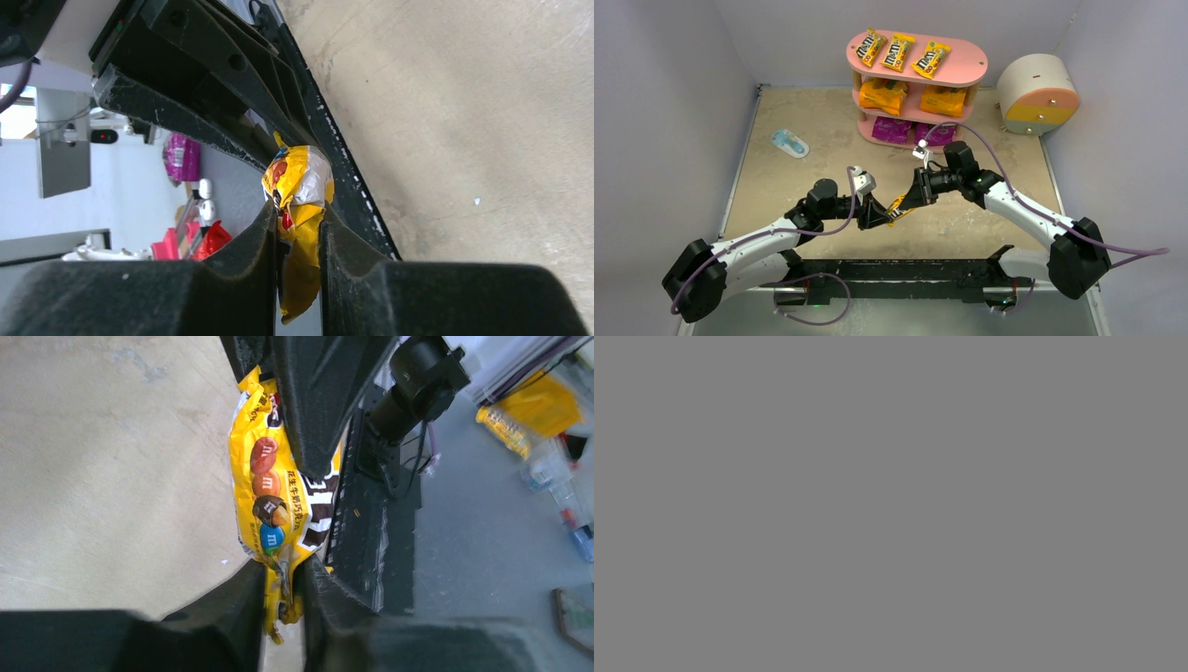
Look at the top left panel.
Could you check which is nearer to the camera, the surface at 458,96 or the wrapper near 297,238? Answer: wrapper near 297,238
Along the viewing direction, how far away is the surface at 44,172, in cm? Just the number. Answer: 105.3
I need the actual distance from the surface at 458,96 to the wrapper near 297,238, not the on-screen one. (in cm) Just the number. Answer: 20.8
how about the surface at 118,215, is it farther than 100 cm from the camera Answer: yes
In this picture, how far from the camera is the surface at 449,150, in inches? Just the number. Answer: 10.2
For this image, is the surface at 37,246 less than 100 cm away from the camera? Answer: no
